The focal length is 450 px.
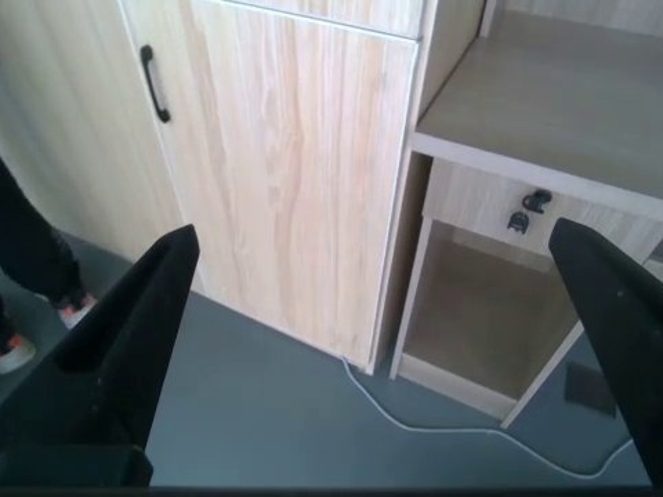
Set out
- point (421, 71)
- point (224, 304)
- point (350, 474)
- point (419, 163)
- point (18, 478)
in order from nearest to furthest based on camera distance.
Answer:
point (18, 478), point (421, 71), point (419, 163), point (350, 474), point (224, 304)

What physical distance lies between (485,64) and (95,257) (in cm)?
110.3

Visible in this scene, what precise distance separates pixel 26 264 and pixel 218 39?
72.0 cm

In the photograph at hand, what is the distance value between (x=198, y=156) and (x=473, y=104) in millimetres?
437

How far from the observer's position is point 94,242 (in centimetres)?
114.4

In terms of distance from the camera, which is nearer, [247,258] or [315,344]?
[247,258]

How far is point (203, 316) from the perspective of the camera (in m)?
1.140

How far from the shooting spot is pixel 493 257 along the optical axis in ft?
3.695

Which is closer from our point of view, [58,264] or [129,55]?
[129,55]

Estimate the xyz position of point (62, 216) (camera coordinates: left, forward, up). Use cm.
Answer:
(67.6, 112.6, 8.1)

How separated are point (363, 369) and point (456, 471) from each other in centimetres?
27.8

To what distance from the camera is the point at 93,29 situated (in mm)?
661

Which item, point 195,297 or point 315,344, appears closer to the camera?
point 315,344

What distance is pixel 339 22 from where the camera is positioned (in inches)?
19.84

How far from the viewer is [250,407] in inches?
39.14

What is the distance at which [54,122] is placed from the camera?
2.820 feet

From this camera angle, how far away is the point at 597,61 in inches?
26.84

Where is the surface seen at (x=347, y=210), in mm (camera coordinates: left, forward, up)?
(-24, 691, 57)

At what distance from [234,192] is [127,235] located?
0.414 m

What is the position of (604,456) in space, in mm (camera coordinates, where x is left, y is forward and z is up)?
(-575, 938, -439)

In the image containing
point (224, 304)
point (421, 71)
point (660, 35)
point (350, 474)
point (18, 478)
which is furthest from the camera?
point (224, 304)

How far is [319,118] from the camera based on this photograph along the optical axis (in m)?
0.597

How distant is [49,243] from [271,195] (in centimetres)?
58.8
